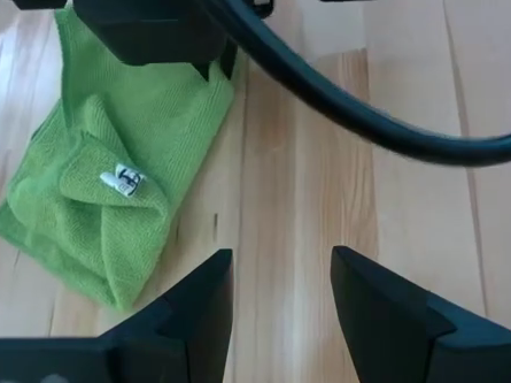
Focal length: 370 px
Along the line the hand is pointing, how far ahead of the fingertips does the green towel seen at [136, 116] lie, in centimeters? 15.8 centimeters
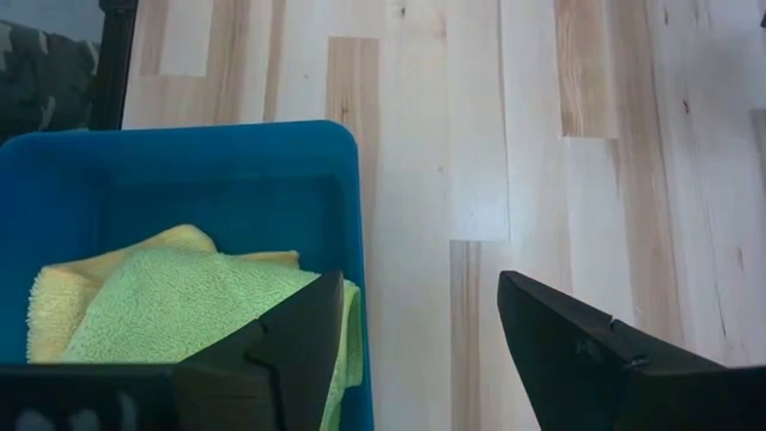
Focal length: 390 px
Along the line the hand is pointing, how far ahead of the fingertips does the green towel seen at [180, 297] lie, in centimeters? 8.9 centimeters
